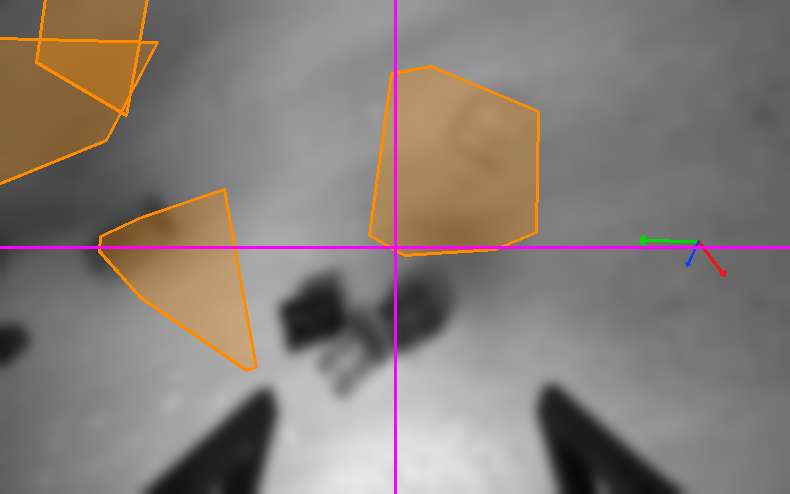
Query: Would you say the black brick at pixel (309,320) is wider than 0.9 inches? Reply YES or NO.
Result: YES
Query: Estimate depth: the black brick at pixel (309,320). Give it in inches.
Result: 6.9 inches
